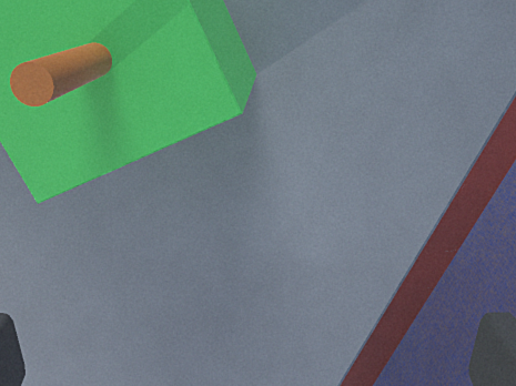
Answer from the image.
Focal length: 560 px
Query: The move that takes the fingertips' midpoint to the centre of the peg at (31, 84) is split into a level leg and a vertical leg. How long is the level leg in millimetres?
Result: 69
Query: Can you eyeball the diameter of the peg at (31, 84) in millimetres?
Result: 10
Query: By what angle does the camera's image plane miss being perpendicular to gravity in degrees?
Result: 21
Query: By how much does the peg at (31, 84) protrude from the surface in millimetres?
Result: 43
